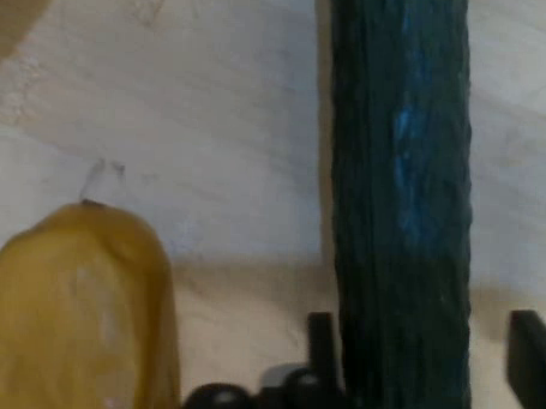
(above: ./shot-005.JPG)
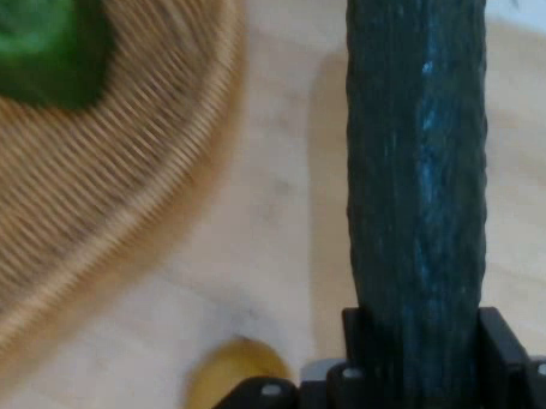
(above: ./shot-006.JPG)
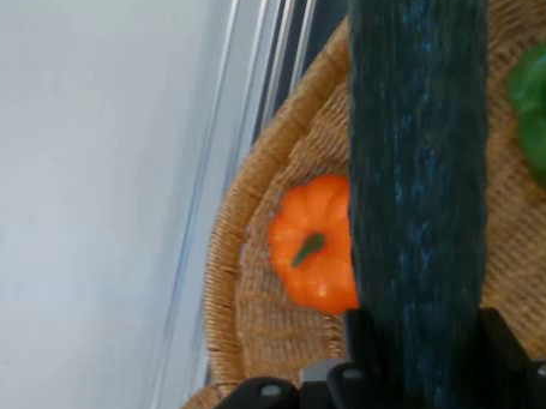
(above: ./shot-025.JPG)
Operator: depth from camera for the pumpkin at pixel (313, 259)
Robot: 42.5 cm.
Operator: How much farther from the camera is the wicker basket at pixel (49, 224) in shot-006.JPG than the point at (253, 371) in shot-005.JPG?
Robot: 16.1 cm.
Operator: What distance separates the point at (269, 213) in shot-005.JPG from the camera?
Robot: 24.0 cm.
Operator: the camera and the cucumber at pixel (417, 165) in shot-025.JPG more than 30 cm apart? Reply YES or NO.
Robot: NO.
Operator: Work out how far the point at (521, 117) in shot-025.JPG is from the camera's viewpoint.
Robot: 34.5 cm.
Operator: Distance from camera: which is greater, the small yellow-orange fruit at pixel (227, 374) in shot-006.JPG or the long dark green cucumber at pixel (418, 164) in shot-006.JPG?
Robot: The small yellow-orange fruit.
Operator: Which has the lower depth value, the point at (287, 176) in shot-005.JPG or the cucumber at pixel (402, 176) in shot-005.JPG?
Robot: The cucumber at pixel (402, 176) in shot-005.JPG.
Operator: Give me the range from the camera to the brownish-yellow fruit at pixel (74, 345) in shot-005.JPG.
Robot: 18.4 cm.
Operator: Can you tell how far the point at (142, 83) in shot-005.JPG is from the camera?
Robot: 25.1 cm.
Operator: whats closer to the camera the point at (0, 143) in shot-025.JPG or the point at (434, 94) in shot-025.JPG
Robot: The point at (434, 94) in shot-025.JPG.
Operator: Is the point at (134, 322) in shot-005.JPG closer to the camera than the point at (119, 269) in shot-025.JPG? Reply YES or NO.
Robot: YES.
